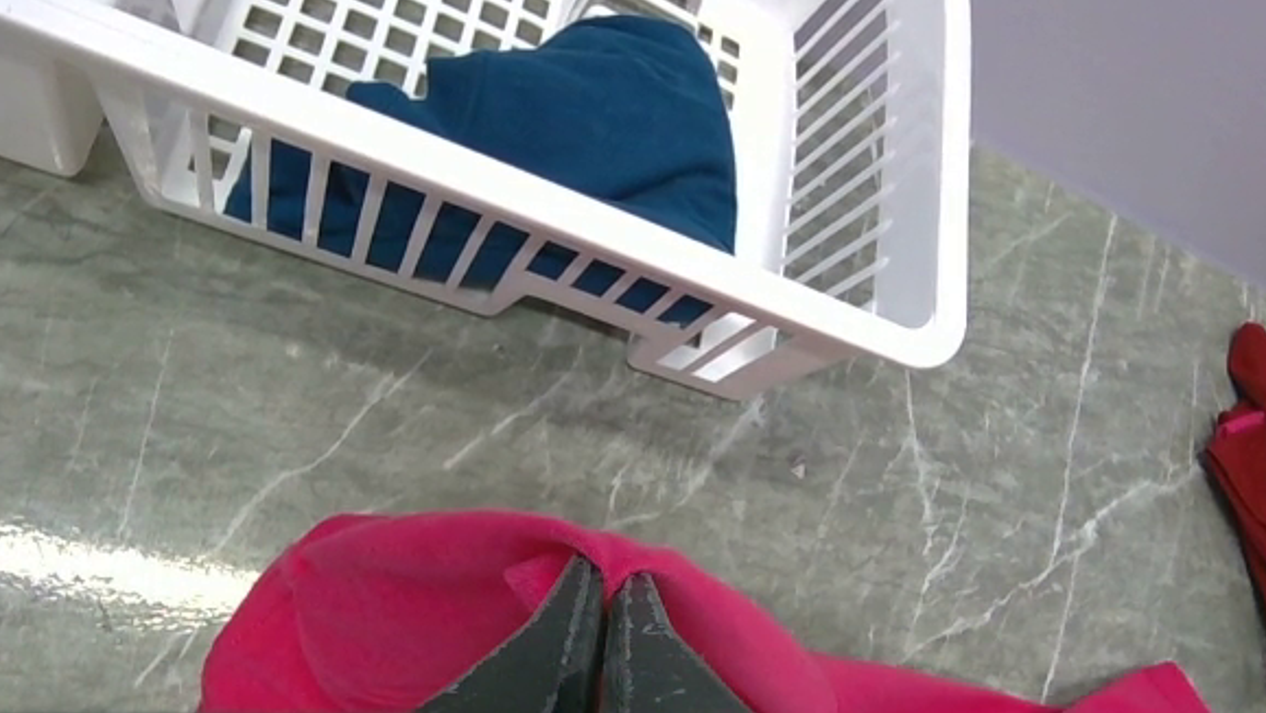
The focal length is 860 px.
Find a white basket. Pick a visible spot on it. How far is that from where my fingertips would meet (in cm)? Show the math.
Where the fingertips would meet: at (614, 575), depth: about 14.9 cm
White basket: at (834, 42), depth: about 48.0 cm
Ahead = object depth - fingertip depth = 48.0 - 14.9 = 33.1 cm
Right of the fingertips: about 11.1 cm
Down from the fingertips: about -26.1 cm
Distance = sqrt(ahead^2 + right^2 + down^2) = sqrt(33.1^2 + 11.1^2 + (-26.1)^2) = 43.6 cm
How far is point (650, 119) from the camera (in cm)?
38.3
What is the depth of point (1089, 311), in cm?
62.8
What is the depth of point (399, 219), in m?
0.331
